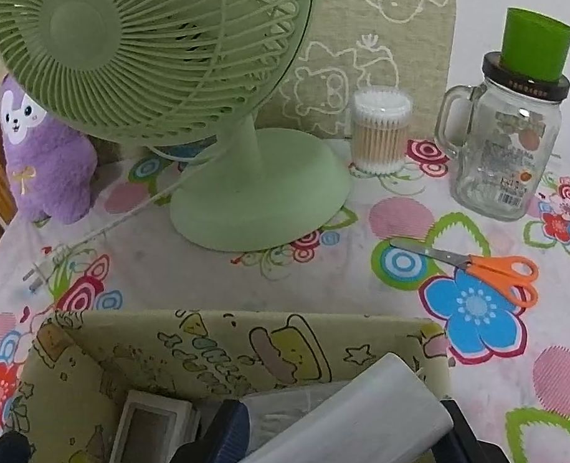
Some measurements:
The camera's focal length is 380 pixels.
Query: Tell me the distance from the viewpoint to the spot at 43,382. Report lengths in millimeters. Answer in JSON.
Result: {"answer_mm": 156}
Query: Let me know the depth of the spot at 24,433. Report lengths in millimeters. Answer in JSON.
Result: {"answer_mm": 134}
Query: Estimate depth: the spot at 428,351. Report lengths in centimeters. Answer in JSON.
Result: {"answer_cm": 13.7}
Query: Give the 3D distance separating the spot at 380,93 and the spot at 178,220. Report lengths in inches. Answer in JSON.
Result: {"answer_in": 8.8}
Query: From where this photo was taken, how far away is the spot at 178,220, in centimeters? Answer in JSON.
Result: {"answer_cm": 35.3}
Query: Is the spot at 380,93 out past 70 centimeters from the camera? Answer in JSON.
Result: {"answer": false}
